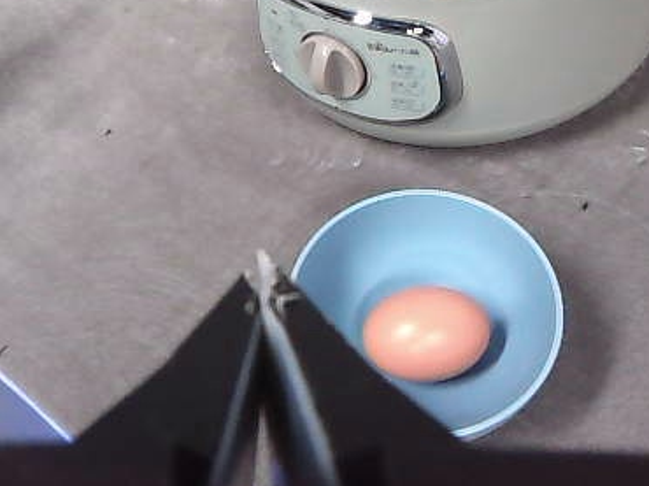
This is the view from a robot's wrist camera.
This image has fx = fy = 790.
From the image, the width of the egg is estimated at 5.8 cm.
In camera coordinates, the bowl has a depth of 40.2 cm.
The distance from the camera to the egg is 36.2 cm.
